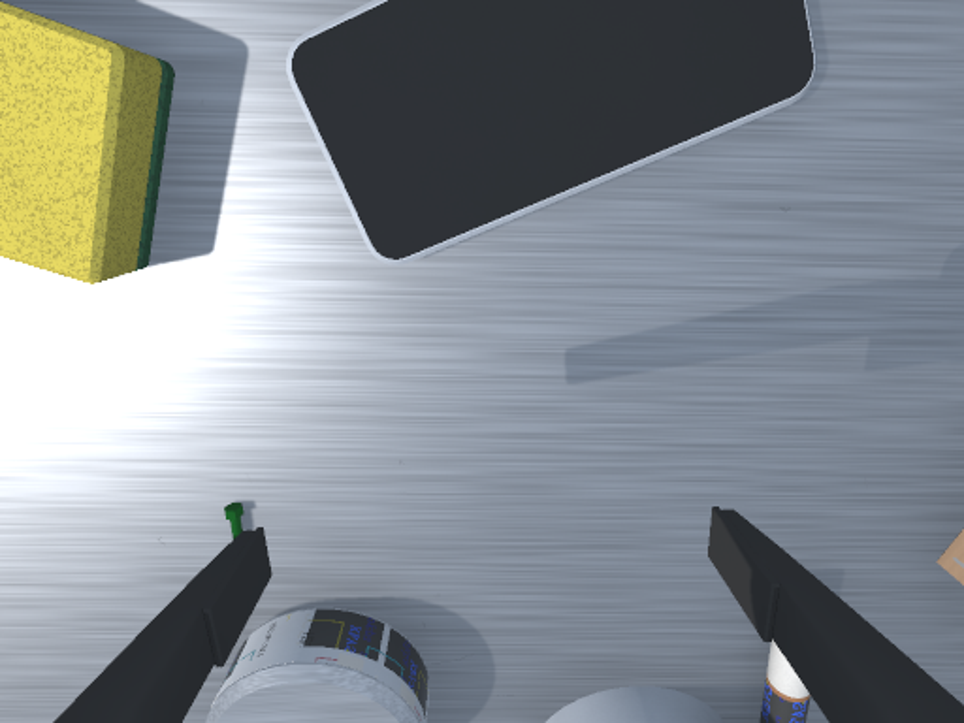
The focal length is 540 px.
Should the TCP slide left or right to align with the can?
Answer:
left
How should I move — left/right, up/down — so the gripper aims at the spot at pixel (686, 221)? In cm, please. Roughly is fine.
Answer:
7 to the right, 6 up
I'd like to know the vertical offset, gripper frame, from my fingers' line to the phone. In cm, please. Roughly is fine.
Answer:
10 up
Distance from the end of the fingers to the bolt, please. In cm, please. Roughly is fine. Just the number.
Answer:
13
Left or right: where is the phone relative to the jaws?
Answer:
right
